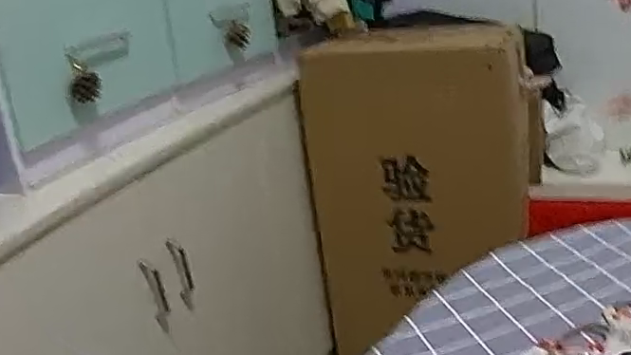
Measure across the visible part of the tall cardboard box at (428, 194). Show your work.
True size ≈ 47.0 cm
Edges: (315, 208), (528, 182)
Size in pixels = √((528 - 315)² + (208 - 182)²) = 215 px
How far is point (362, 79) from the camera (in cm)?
115.4
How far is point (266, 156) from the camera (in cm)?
115.5
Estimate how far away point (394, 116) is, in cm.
116.5
